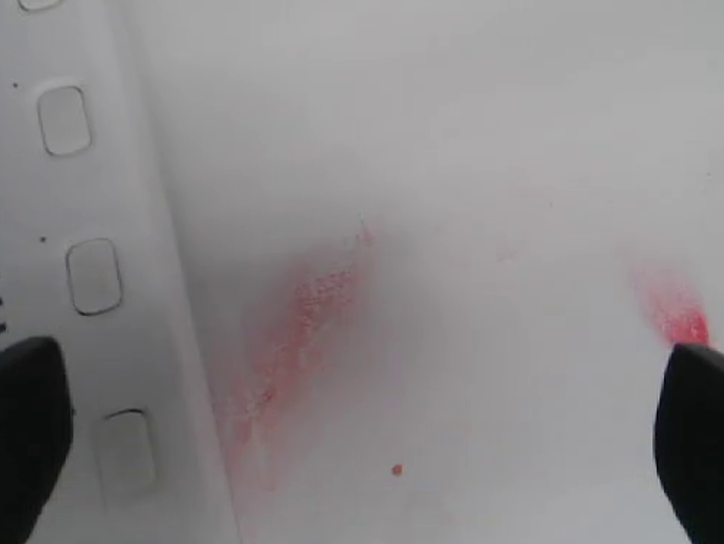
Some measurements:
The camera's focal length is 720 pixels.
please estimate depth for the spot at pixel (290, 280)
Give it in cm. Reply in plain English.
Looking through the camera, the spot at pixel (290, 280) is about 19.9 centimetres away.

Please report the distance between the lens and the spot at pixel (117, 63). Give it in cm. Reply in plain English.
Measured from the camera, the spot at pixel (117, 63) is 18.6 centimetres away.

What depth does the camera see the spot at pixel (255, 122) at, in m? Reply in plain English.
The range from the camera to the spot at pixel (255, 122) is 0.207 metres.

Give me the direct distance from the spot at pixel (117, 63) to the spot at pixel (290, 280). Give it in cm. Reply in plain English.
The Euclidean distance from the spot at pixel (117, 63) to the spot at pixel (290, 280) measures 7.3 centimetres.

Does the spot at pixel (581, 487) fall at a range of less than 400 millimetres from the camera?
Yep

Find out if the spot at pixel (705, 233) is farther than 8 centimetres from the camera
Yep

